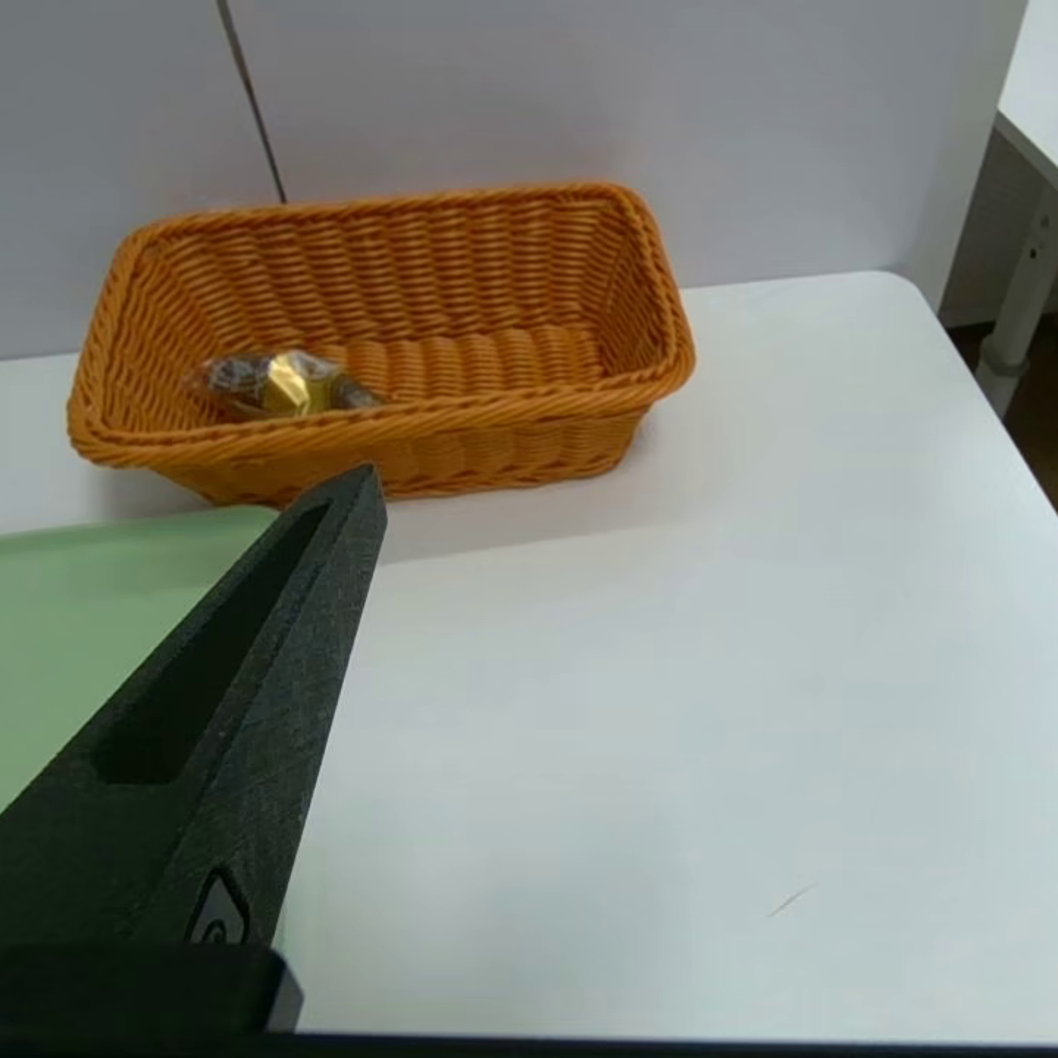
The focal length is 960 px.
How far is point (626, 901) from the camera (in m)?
0.381
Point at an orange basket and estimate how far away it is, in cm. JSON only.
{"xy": [487, 299], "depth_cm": 58.6}
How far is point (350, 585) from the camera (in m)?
0.107
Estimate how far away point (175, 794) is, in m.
0.071
